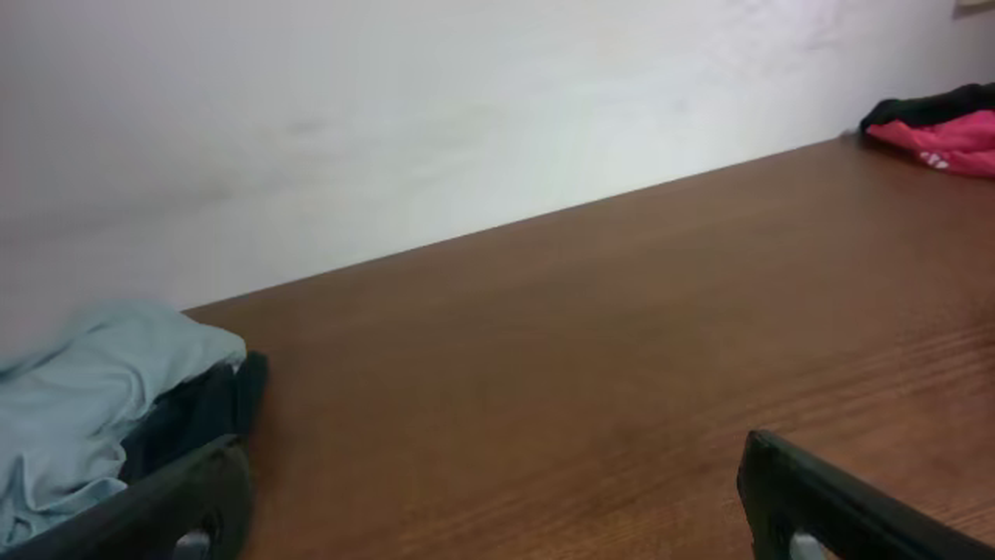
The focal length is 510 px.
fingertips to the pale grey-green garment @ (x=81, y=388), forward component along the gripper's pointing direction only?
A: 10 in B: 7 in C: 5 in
B
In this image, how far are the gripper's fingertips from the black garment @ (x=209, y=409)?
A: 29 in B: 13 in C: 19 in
B
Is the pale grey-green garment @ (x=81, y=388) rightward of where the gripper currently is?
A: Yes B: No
B
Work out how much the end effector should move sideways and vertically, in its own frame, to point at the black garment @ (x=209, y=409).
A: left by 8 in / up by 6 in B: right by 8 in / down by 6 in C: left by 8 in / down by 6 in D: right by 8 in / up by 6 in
C
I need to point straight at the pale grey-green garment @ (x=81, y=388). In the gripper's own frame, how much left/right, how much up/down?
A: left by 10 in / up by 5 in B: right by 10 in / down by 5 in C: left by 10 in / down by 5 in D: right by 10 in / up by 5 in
C
